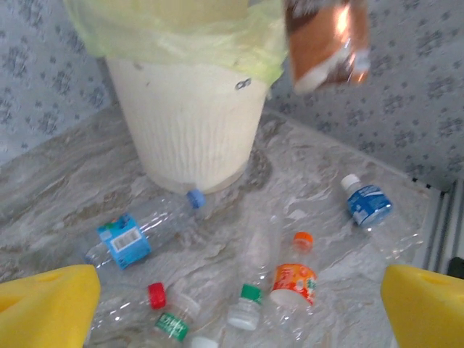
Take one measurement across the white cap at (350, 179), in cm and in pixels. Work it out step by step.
Actual size ~ 3.1 cm
Edges: (342, 185), (357, 176)
Size in pixels = sqrt((357 - 342)**2 + (185 - 176)**2) = 17 px
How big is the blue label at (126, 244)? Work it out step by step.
Actual size ~ 6.4 cm
Edges: (113, 221), (136, 260)
Size in pixels = sqrt((136 - 113)**2 + (260 - 221)**2) = 45 px
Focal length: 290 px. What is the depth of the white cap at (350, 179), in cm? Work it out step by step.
Distance = focal length * actual size / size in pixels = 290 * 3.1 / 17 = 52.9 cm
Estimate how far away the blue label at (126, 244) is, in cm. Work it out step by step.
Distance = focal length * actual size / size in pixels = 290 * 6.4 / 45 = 41.2 cm
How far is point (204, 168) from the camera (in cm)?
45.8
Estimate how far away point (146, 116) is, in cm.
38.1
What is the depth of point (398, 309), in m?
0.084
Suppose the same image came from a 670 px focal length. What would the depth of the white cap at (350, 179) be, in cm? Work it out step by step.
Distance = focal length * actual size / size in pixels = 670 * 3.1 / 17 = 122.2 cm
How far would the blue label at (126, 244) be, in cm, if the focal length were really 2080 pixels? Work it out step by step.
Distance = focal length * actual size / size in pixels = 2080 * 6.4 / 45 = 295.8 cm
